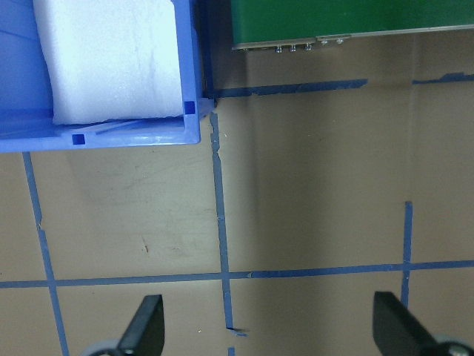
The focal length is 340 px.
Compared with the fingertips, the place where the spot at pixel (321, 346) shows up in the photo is lower.
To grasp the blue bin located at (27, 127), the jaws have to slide left.
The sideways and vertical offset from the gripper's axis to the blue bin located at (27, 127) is 9.1 in to the left and 3.5 in up.
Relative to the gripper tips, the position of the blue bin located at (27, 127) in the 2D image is higher.
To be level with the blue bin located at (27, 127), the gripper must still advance 8.0 in.
